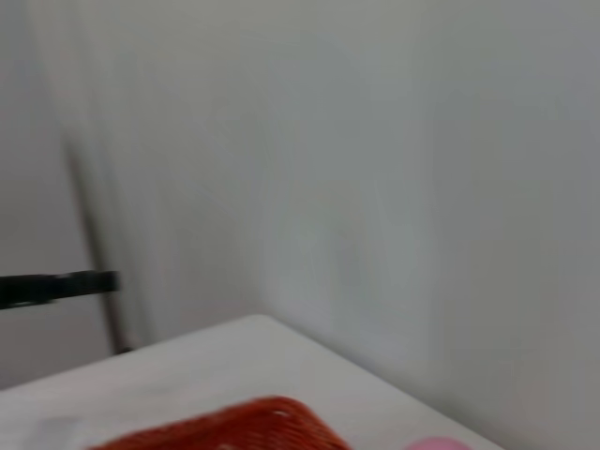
The spot at pixel column 133, row 195 — depth? A rough figure will do. approx. 1160 mm
How far into the scene is the spot at pixel column 62, row 337, counting from the camera? A rough figure will do. approx. 1368 mm
As seen in the photo, which lies farther from the camera: the spot at pixel column 130, row 107 or the spot at pixel column 86, row 117? the spot at pixel column 86, row 117
Tell me the distance from the camera to the spot at pixel column 572, row 294. A rough figure will do. approx. 423 mm
depth from camera for the spot at pixel column 233, row 75
A rough figure will do. approx. 728 mm
Along the viewing direction, how far away is the spot at pixel column 292, row 223? A rough figure will do. approx. 721 mm
Estimate, in the real 3D scene, the distance from the spot at pixel column 292, row 223 to the spot at pixel column 133, row 195. A rough figure will do. approx. 555 mm
